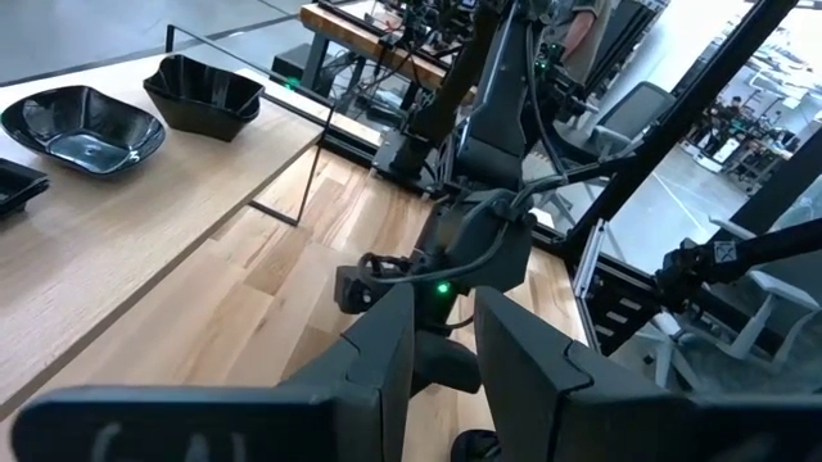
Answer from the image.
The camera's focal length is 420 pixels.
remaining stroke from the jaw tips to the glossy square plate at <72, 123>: 0.213 m
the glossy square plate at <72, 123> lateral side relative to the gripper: Left
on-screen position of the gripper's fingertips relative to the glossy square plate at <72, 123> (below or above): Below
